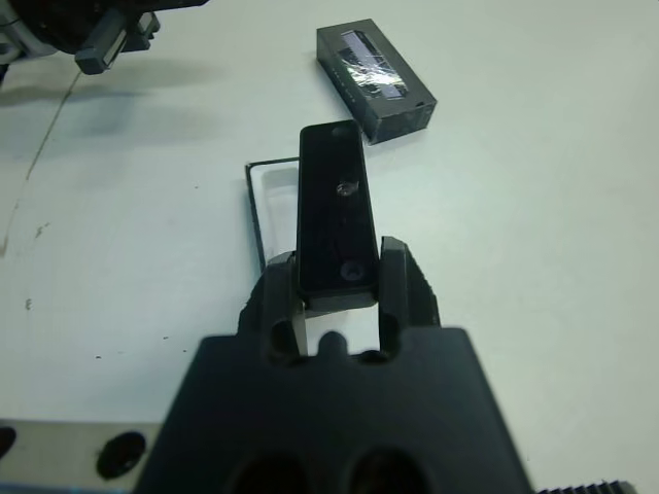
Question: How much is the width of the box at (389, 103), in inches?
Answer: 2.3 inches.

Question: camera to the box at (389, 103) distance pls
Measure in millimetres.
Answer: 231 millimetres.

